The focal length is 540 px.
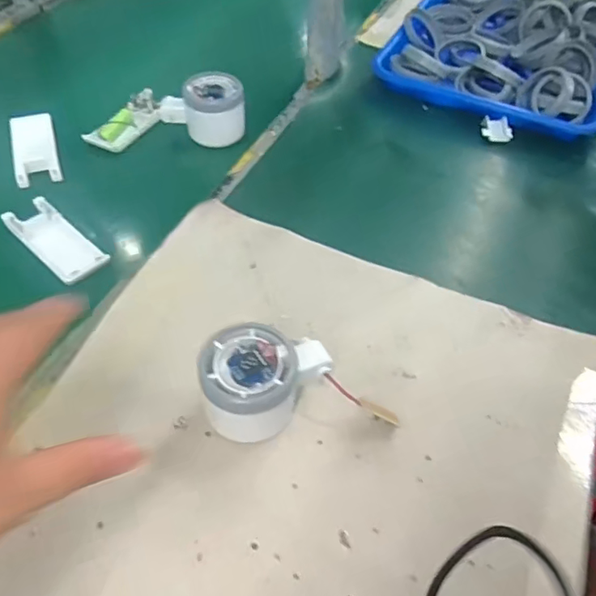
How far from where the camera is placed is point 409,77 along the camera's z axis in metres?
0.602

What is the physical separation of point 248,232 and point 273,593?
10.87 inches

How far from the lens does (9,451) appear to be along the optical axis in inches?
7.26

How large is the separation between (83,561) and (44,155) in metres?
0.383

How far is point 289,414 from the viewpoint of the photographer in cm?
35.0

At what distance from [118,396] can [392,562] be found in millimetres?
200

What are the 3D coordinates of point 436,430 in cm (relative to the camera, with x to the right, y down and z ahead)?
(8.9, 8.6, 34.8)

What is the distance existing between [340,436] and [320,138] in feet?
1.117

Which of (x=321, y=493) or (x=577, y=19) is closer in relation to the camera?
(x=321, y=493)

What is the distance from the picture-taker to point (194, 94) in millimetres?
531

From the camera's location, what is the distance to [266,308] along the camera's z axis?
41.1cm

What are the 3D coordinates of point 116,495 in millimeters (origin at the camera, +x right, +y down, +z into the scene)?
(-105, 114, 311)

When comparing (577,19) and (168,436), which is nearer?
(168,436)

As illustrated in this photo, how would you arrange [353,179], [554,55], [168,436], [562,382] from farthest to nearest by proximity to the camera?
[554,55]
[353,179]
[562,382]
[168,436]

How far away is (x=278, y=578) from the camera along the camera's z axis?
28.7 centimetres

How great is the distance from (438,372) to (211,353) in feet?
0.527

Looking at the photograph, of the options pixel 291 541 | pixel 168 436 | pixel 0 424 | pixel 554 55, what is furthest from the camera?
pixel 554 55

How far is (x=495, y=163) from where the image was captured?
56.2 cm

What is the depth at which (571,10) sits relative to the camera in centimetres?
66.8

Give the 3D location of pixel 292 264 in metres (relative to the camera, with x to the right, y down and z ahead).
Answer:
(-0.004, -0.028, 0.441)

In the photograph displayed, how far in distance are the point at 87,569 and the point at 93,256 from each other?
9.39 inches

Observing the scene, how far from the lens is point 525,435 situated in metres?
0.350
